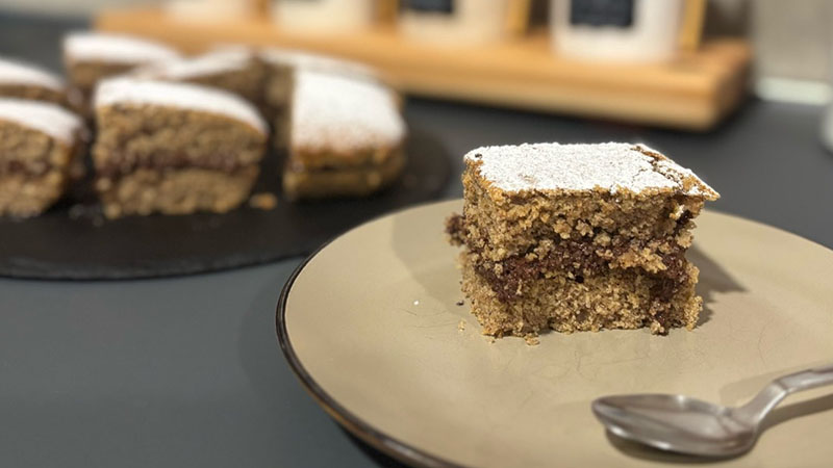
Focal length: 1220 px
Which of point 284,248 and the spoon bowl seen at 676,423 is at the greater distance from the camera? point 284,248
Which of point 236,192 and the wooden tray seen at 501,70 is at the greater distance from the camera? the wooden tray seen at 501,70
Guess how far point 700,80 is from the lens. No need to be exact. 64 centimetres
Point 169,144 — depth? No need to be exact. 57 centimetres
